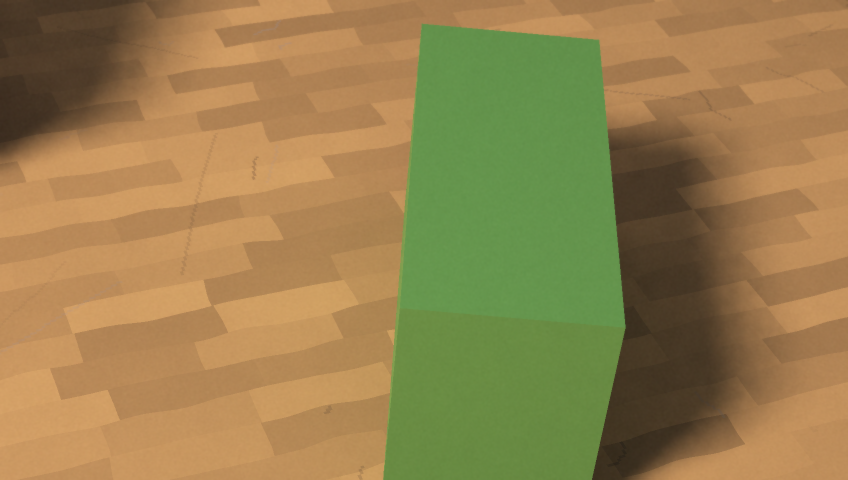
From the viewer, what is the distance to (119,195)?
392 mm

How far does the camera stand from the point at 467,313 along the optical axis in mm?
288

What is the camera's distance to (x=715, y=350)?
36.5cm

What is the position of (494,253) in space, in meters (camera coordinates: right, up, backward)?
(0.014, -0.003, -0.302)

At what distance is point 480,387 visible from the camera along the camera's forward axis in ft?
0.985

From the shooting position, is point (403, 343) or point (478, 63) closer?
point (403, 343)

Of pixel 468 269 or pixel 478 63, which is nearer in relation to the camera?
pixel 468 269

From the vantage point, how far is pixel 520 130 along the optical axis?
1.100 feet

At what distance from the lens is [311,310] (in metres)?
0.365

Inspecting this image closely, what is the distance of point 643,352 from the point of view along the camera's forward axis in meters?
0.363

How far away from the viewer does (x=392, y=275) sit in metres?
0.377

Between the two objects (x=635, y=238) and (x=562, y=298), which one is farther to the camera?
(x=635, y=238)

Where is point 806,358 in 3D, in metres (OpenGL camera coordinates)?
(0.090, -0.028, -0.366)

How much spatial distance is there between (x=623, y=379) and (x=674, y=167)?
0.284 ft

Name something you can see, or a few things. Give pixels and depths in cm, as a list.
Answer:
- block (505,263): 30.0 cm

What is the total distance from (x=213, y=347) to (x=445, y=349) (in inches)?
3.08

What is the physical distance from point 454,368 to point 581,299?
0.091ft

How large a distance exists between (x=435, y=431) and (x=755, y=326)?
0.102 metres
